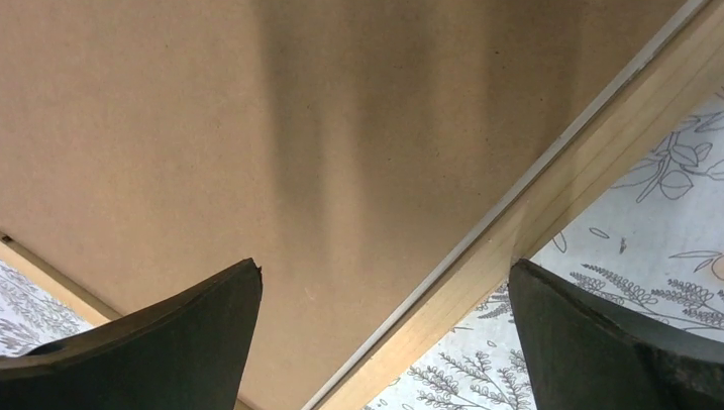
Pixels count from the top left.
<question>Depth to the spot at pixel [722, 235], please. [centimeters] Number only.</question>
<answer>13.3</answer>
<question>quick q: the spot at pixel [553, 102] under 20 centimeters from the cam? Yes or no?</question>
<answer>Yes</answer>
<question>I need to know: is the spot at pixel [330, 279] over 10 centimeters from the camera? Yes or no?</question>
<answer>Yes</answer>
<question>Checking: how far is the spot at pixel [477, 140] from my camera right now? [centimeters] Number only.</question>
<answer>14.2</answer>
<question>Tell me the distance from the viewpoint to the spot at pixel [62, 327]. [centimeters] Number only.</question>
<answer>30.0</answer>
